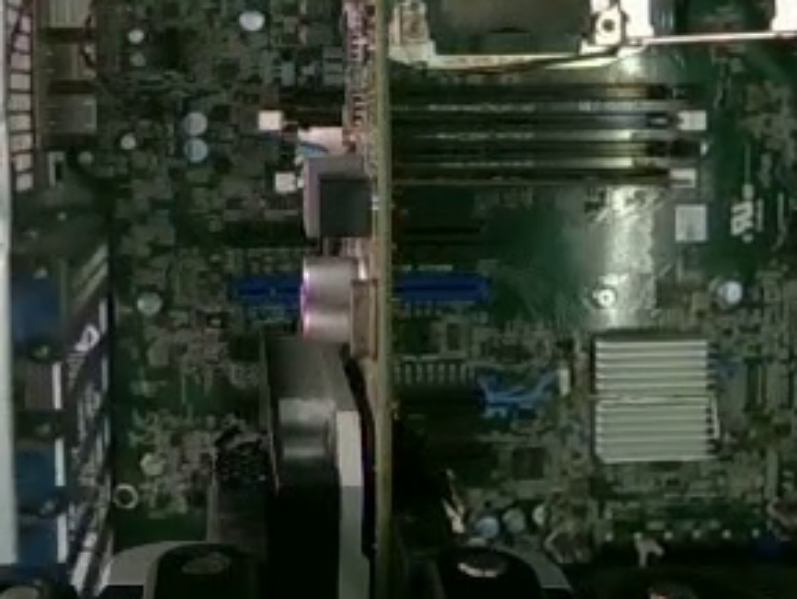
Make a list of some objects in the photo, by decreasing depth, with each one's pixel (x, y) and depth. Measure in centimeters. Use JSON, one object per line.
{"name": "silver heatsink", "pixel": [654, 401], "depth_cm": 39.3}
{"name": "blue plastic part", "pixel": [415, 288], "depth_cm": 39.3}
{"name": "blue plastic part", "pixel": [500, 401], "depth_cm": 38.8}
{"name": "blue plastic part", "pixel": [34, 302], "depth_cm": 28.0}
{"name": "blue plastic part", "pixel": [37, 467], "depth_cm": 27.7}
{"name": "blue plastic part", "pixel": [42, 545], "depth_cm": 27.6}

